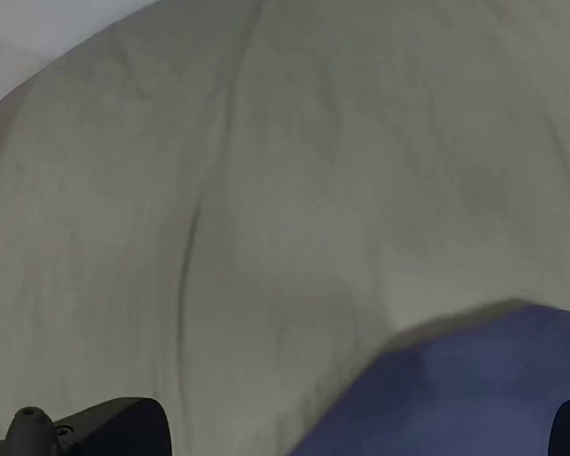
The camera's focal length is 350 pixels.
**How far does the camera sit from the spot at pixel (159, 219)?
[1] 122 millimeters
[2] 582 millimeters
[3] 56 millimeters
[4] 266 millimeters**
4

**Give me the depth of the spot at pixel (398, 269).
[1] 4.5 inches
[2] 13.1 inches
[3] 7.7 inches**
3

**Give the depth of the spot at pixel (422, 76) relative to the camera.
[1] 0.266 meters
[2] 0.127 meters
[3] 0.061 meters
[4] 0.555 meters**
1

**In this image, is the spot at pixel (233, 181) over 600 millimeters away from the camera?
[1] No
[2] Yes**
1

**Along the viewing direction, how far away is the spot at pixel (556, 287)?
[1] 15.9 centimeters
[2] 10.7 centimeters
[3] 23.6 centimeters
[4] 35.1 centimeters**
1

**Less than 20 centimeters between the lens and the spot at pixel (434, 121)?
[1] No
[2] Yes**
1

